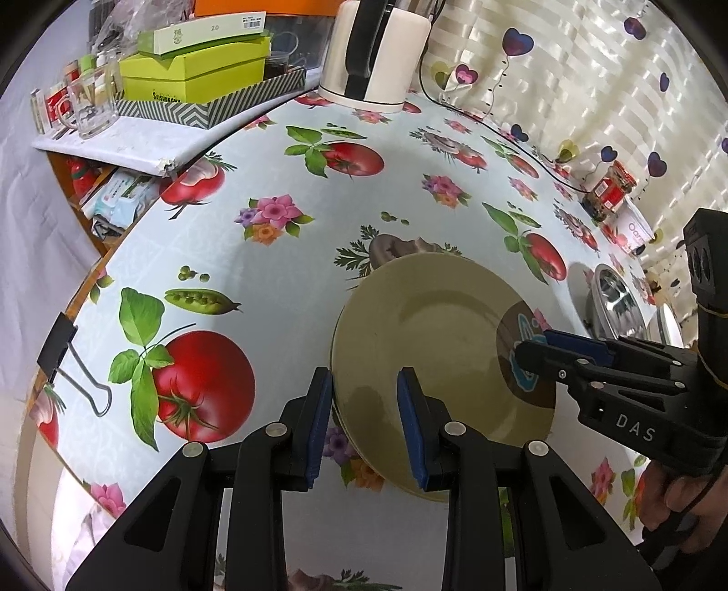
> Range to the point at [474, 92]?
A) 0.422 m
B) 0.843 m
A
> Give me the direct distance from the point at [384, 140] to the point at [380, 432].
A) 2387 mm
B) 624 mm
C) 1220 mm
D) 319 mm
D
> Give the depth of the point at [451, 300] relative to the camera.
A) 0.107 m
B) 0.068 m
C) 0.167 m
C
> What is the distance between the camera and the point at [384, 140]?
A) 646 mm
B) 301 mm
B
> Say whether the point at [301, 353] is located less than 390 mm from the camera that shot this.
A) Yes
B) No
A
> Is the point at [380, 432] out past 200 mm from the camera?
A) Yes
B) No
B
